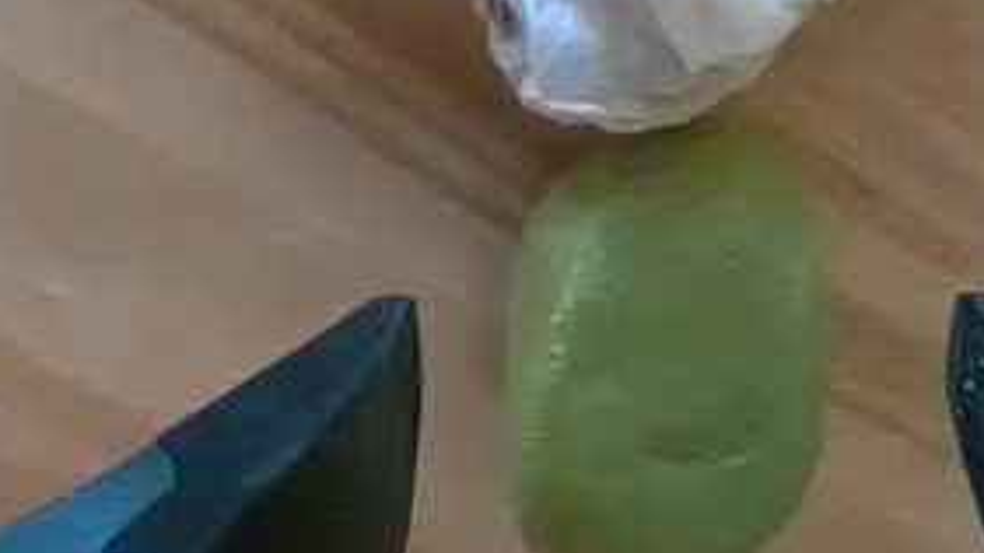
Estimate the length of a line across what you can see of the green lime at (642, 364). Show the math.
Physical span ≈ 3.9 cm
Edge pixels: (507, 376), (831, 348)
Span in the image = √((831 - 507)² + (376 - 348)²) = 325 px
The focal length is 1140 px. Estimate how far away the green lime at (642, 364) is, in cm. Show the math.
Distance from the camera = focal length · physical span / span in the image = 1140 · 3.9 / 325 = 13.7 cm
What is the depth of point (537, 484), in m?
0.132
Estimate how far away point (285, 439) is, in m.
0.073
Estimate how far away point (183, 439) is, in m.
0.074
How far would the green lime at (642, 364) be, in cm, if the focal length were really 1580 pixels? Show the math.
Distance from the camera = focal length · physical span / span in the image = 1580 · 3.9 / 325 = 19.0 cm
